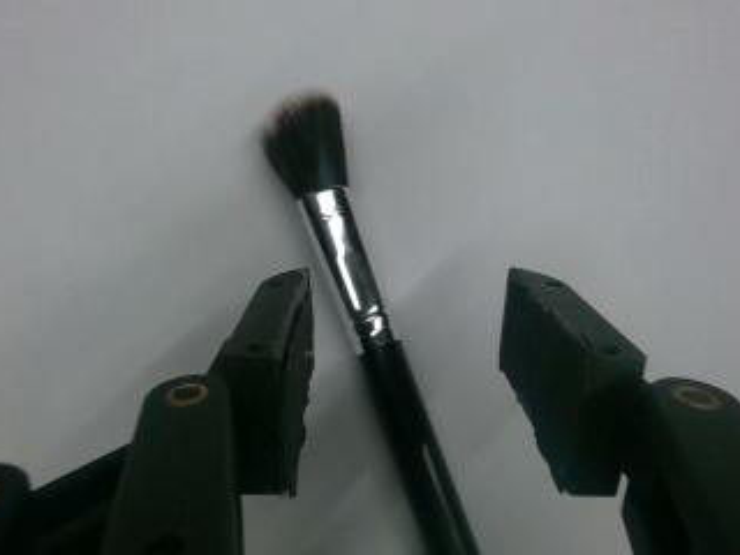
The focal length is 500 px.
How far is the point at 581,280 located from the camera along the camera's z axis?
0.476 ft

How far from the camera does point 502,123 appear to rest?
6.24 inches

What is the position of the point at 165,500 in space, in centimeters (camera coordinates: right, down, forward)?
(-2.1, 2.3, 5.1)

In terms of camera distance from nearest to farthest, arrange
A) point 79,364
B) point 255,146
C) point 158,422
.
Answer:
point 158,422 < point 79,364 < point 255,146

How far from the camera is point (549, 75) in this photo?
0.538 ft

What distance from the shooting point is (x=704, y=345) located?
141 mm

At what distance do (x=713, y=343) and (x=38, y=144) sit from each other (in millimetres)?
207

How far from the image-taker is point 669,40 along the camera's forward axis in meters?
0.169

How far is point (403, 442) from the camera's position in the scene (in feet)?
0.409

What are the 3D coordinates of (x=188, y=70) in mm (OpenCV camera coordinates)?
(-59, -67, 161)

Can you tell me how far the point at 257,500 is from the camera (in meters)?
0.126

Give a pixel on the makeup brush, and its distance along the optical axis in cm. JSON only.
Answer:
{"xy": [345, 260], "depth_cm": 13.6}

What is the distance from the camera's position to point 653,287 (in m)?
0.145

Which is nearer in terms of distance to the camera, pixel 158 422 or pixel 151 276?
pixel 158 422

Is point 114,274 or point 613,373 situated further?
point 114,274

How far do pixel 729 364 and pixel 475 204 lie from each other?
0.083m

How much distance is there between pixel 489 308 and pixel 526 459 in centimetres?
4.1

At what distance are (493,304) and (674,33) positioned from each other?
117 mm
